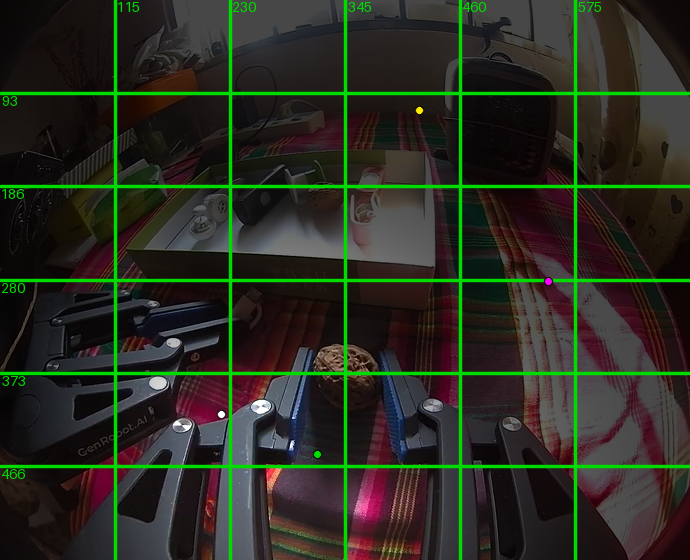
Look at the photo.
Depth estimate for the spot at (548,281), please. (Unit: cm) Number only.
14.5
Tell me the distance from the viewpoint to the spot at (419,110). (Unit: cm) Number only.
45.1
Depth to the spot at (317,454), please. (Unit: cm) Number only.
10.3
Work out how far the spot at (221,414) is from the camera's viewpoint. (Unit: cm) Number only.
11.8
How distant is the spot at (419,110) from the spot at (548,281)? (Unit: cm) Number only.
48.2
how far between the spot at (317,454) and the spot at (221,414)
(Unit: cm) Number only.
5.6
